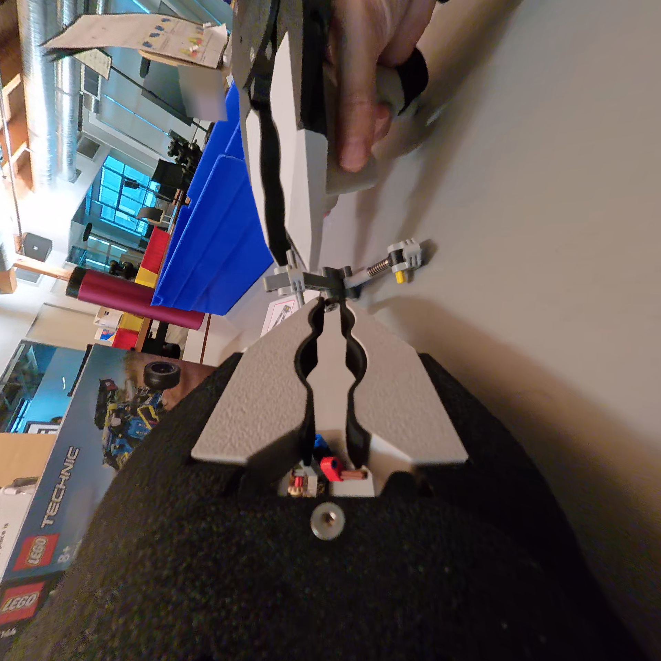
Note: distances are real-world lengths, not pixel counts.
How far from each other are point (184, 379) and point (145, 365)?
4.3cm

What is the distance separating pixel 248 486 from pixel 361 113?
16.7 cm

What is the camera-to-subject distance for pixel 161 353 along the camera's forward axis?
192.8 centimetres

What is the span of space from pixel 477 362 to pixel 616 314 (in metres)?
0.047

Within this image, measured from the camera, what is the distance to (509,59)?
15.3 centimetres

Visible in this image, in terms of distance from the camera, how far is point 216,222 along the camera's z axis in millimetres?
281

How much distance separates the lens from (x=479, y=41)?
0.175m

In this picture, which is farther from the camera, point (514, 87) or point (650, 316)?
point (514, 87)

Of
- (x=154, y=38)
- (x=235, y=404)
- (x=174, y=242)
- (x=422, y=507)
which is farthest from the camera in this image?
(x=154, y=38)

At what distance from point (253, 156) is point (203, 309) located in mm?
314

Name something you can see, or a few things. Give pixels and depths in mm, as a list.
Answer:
- bench (536,250): 116 mm

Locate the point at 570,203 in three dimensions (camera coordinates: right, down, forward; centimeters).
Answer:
(9.6, -5.0, 11.1)

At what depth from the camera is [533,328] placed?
0.109m

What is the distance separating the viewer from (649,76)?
10.2 centimetres

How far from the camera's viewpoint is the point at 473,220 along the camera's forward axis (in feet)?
0.468

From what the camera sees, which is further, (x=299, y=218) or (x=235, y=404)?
(x=299, y=218)

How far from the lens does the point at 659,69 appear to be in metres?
0.100

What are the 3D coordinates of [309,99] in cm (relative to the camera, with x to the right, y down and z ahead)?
(-0.9, -10.1, 12.1)
